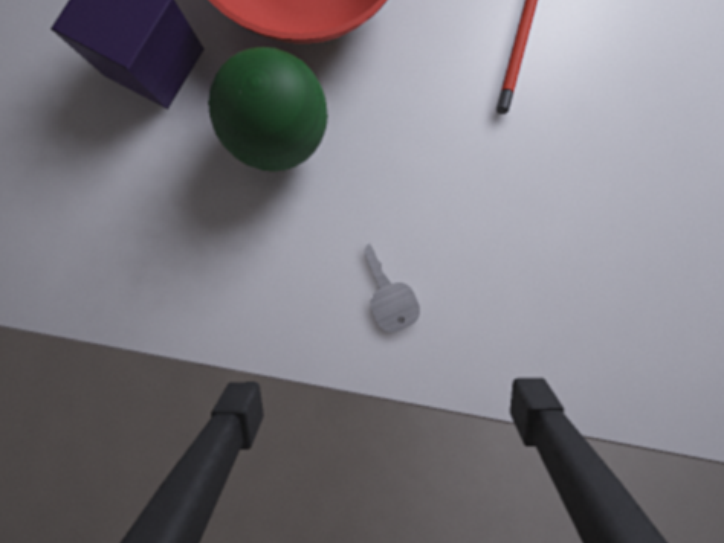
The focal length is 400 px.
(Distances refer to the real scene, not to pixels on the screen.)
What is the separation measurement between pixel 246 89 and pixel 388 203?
0.09 m

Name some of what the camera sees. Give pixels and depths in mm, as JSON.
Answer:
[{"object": "ball", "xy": [268, 109], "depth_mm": 173}, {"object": "pen", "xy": [520, 43], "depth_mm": 224}, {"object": "key", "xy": [391, 298], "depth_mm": 219}, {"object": "block", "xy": [130, 34], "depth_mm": 188}]

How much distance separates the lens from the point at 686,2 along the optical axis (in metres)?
0.23

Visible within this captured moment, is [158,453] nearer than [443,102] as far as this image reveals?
No

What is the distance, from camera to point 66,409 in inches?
37.38

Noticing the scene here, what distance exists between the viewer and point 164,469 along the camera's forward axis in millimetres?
943

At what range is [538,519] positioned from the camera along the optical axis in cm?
94.4

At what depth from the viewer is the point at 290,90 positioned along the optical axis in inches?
6.87

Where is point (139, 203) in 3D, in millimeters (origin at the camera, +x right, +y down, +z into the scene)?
(-122, -38, 224)

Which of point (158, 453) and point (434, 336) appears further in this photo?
point (158, 453)

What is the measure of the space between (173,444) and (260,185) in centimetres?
92.9

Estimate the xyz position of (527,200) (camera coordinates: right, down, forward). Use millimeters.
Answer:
(95, -41, 226)

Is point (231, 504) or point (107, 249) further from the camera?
point (231, 504)

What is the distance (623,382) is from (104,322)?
11.24 inches

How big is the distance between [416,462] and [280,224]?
0.89m

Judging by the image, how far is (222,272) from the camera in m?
0.22

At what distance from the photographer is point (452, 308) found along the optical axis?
0.22 metres

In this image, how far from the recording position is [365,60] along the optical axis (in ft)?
0.76
